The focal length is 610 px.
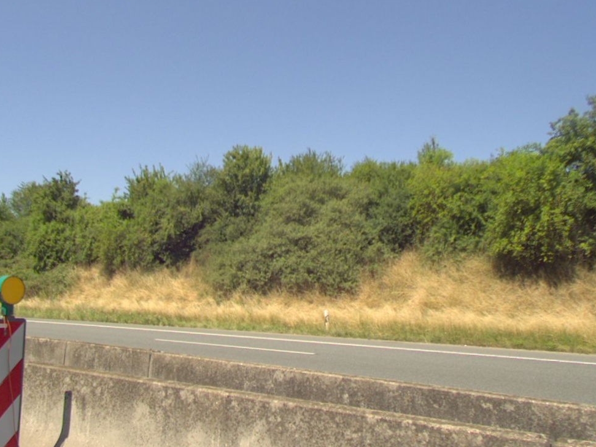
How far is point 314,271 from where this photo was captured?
97.6ft

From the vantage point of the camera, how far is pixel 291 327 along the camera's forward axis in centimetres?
2453

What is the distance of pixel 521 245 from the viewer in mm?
25304

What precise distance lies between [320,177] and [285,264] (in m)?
6.64

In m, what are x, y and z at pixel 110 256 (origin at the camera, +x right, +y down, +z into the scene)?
(-12.86, 2.18, 40.90)

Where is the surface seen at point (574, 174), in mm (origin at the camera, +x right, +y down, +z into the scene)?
(10485, -1794, 25095)

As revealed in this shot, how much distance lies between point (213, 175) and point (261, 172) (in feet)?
9.58

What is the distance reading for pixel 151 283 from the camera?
3767 cm

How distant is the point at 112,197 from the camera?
155 ft

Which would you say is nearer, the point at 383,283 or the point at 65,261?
the point at 383,283

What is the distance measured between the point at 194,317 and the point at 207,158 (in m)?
15.7

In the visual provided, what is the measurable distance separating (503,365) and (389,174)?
786 inches

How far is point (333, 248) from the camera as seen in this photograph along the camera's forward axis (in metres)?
29.9

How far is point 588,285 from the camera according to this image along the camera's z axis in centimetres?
2395

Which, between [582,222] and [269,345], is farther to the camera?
[582,222]

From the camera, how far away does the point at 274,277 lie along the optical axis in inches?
1246

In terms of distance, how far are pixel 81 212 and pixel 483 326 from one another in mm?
34074

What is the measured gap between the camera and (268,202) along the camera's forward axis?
118 ft

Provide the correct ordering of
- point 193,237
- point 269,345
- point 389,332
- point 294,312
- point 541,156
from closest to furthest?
1. point 269,345
2. point 389,332
3. point 294,312
4. point 541,156
5. point 193,237

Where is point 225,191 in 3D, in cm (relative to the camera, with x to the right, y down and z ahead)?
(-451, -187, 3761)

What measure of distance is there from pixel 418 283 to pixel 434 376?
16.3m

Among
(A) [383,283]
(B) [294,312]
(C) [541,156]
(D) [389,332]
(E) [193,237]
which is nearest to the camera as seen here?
(D) [389,332]

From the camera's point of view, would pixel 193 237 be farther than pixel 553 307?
Yes
